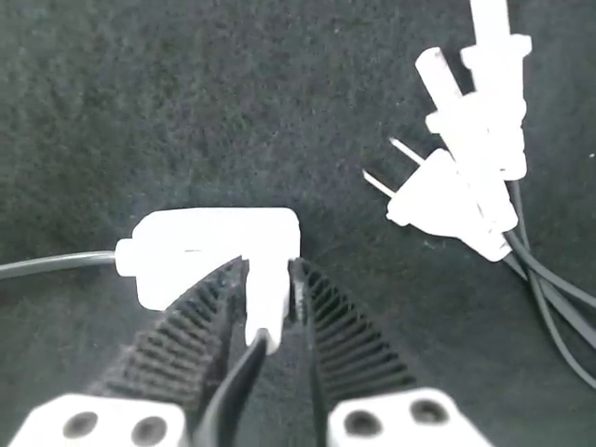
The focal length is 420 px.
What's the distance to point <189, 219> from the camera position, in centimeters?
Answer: roughly 13.0 cm
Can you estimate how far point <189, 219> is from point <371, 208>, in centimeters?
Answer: roughly 5.6 cm
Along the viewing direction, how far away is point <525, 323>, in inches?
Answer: roughly 5.7 in
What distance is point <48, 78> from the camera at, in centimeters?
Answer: roughly 12.3 cm
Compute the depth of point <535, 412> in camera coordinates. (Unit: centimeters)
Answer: roughly 15.6 cm
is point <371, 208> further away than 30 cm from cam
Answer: no
